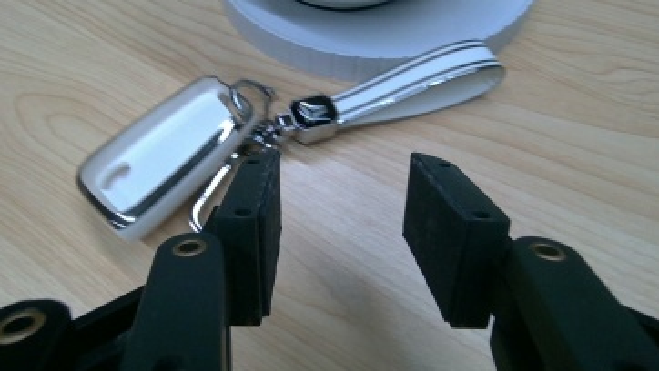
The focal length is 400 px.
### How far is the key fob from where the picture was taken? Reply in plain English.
Looks like 0.135 metres.

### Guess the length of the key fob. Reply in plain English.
Looks like 0.063 metres.

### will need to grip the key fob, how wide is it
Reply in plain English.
I'd estimate 0.032 metres.

